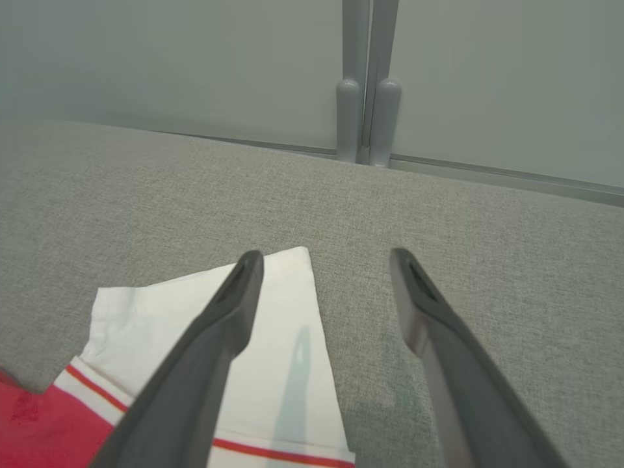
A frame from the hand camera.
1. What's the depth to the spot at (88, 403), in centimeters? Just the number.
16.5
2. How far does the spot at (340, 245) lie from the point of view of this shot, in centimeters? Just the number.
21.9
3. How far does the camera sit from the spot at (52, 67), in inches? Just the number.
22.2
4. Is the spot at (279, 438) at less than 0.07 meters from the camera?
No.
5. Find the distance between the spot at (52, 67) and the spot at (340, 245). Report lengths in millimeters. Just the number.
677
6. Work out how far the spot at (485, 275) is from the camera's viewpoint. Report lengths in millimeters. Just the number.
203
